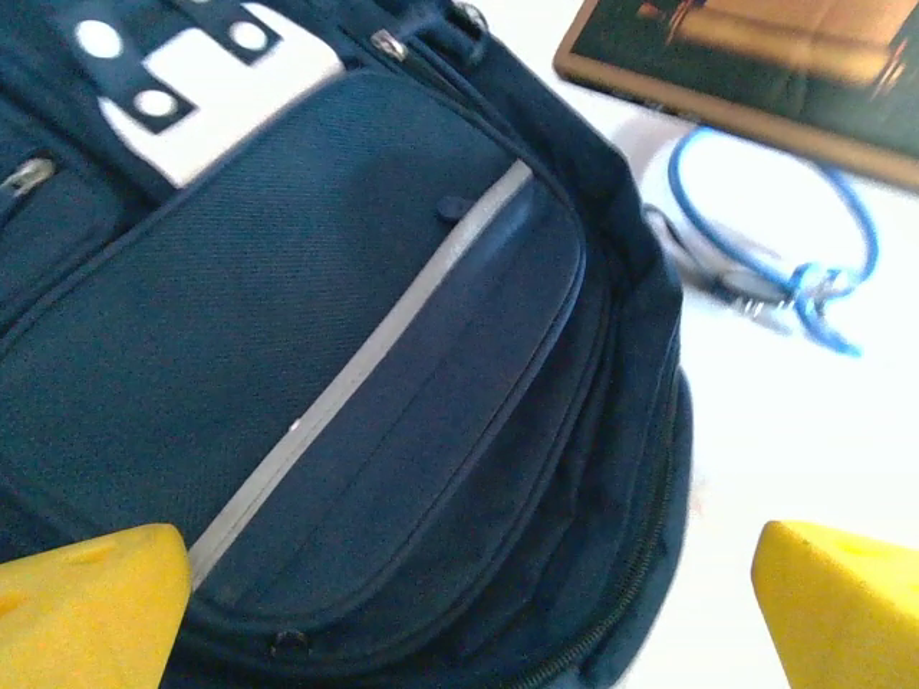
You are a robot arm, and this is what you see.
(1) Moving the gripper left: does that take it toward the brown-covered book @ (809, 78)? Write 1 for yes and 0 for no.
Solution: 0
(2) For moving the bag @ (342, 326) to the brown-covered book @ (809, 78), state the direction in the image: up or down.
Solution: Up
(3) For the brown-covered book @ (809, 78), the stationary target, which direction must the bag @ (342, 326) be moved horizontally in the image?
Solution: Right
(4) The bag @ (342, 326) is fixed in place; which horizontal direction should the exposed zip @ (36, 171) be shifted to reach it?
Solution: Right
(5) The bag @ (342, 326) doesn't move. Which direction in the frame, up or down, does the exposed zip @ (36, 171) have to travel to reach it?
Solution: Down
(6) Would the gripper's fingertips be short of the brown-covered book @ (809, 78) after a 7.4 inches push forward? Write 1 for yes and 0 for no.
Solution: 0
